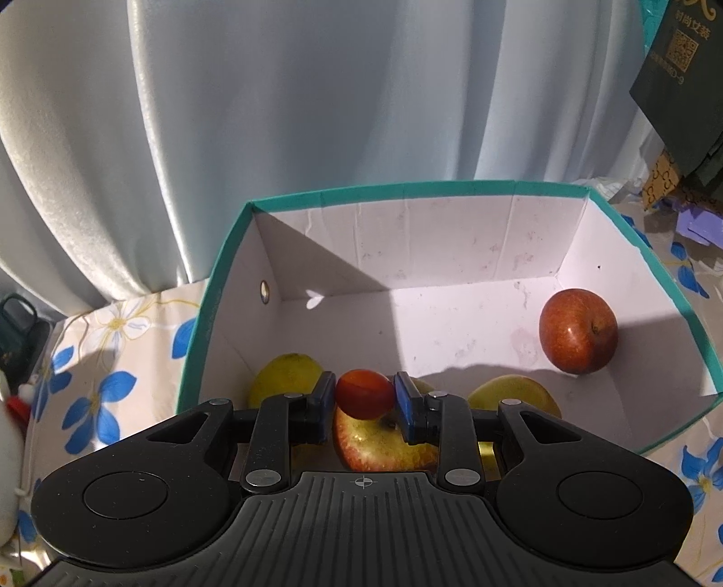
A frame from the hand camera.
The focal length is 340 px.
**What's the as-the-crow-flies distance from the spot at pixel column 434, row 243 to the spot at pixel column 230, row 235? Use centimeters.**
15.9 centimeters

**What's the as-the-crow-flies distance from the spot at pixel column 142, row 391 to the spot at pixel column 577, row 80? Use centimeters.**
56.7 centimeters

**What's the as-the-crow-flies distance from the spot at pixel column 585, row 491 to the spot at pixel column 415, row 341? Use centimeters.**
22.0 centimeters

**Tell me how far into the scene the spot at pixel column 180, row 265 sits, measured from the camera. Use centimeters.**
32.1 centimeters

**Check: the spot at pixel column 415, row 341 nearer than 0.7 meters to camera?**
Yep

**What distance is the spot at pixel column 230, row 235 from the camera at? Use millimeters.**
202 millimeters

